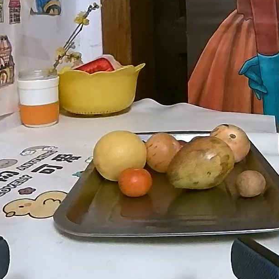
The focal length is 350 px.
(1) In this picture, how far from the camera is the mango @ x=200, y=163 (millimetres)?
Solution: About 319 millimetres
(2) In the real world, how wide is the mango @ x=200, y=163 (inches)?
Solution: About 2.6 inches
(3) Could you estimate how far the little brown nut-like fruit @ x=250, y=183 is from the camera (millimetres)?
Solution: About 303 millimetres
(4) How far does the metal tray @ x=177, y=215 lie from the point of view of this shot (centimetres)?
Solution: About 29.4 centimetres
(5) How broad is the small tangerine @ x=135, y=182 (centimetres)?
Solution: About 3.3 centimetres
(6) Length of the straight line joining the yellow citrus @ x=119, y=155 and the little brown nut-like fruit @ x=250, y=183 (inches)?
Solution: About 5.3 inches
